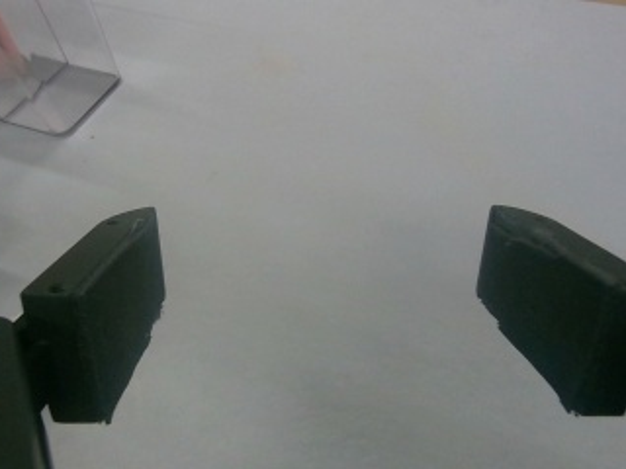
Q1. Which lies at a shorter distance from the camera: point (169, 280) or point (190, 425)?
[A] point (169, 280) [B] point (190, 425)
A1. B

Q2. How far does the camera sit from the organizer at (2, 67)?
[A] 0.19 m [B] 0.11 m
A2. A

Q3. Does point (175, 335) sit beyond the 0.3 m mark from the camera?
[A] No [B] Yes
A3. A

Q4. Of the two, point (267, 331) and point (71, 319), which is closest to the camera?
[A] point (267, 331) [B] point (71, 319)
A4. B

